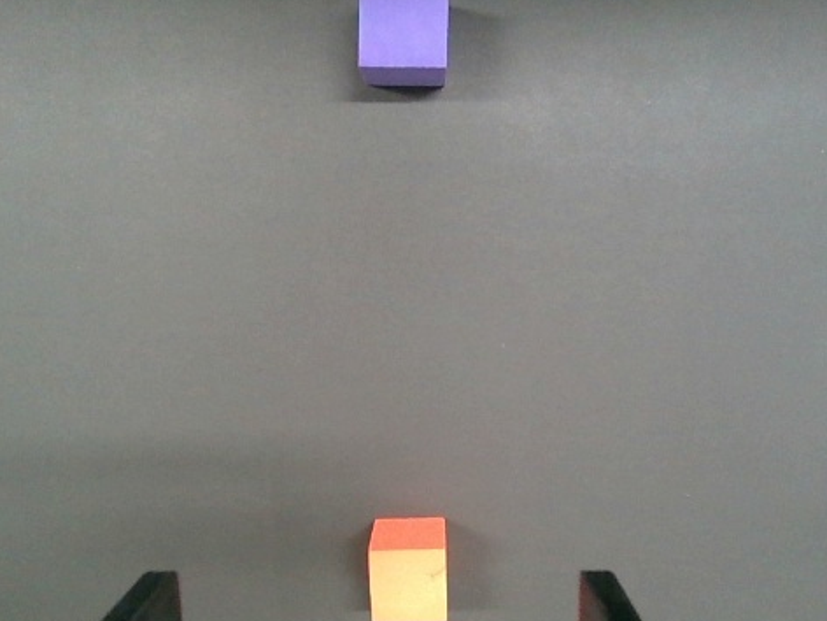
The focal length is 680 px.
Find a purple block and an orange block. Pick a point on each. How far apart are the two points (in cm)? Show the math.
Purple block: pixel (403, 9), depth ≈ 46.3 cm
Orange block: pixel (409, 546), depth ≈ 53.9 cm
Gap in the image plane ≈ 38.9 cm
Depth gap = 53.9 − 46.3 = 7.6 cm
Distance = √(gap in the image plane² + depth gap²) = √(38.9² + 7.6²) = 39.6 cm
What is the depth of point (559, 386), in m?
0.560
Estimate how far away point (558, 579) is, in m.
0.589
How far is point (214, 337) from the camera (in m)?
0.562
